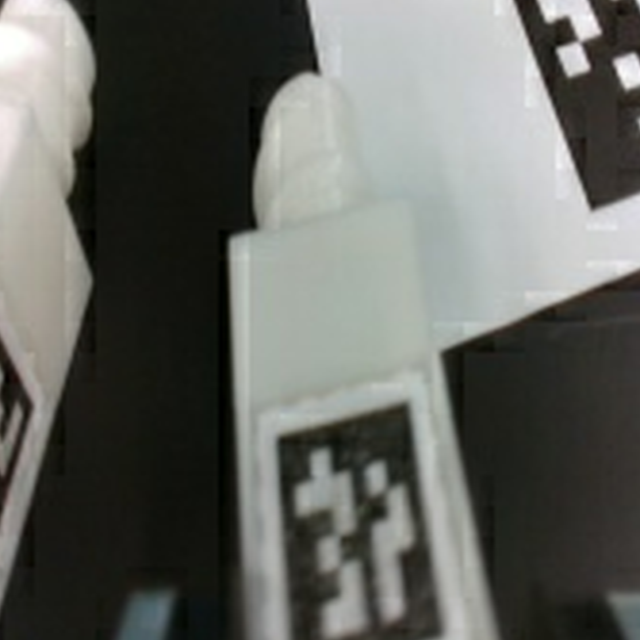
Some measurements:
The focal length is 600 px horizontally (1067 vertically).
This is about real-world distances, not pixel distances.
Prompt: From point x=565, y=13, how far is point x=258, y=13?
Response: 8.0cm

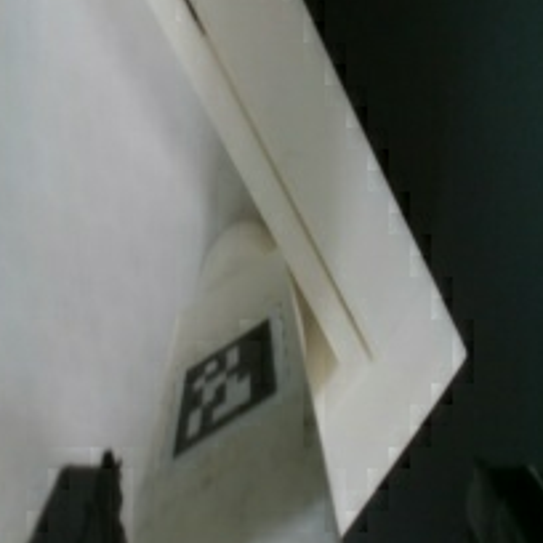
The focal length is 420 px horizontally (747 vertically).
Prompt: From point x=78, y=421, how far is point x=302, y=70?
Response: 10.4cm

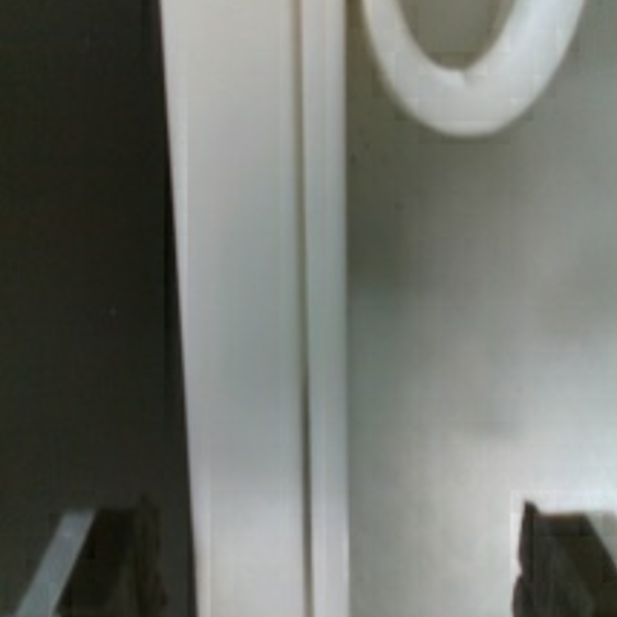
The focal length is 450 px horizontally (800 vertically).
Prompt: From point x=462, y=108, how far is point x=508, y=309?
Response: 3.8cm

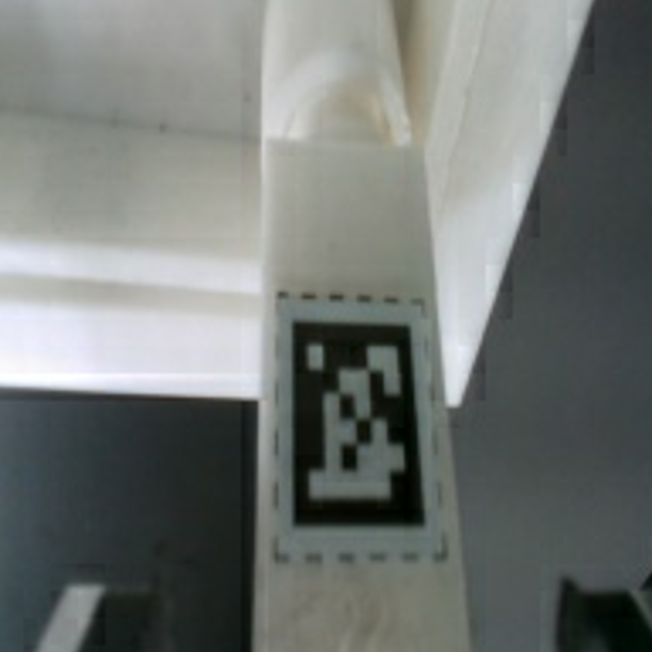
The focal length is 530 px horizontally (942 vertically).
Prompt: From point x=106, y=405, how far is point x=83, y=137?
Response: 7.6cm

